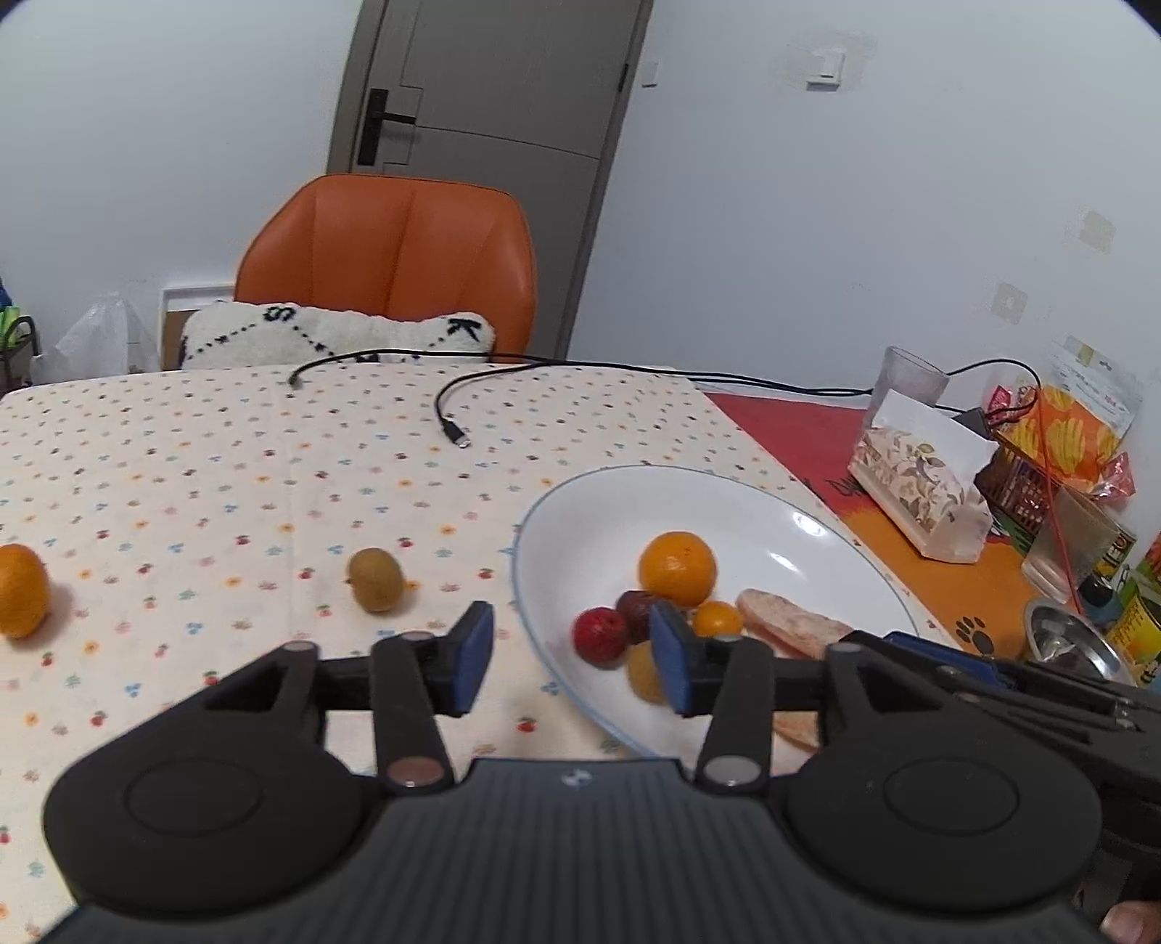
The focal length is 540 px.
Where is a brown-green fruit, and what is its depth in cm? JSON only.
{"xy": [635, 604], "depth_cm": 22.9}
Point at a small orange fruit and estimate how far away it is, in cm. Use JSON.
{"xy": [675, 568], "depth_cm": 24.3}
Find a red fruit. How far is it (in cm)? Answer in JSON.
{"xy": [599, 630], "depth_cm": 21.4}
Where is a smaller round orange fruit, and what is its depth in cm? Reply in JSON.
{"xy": [715, 617], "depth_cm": 23.3}
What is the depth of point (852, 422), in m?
0.632
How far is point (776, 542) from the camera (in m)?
0.301
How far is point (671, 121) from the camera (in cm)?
125.9
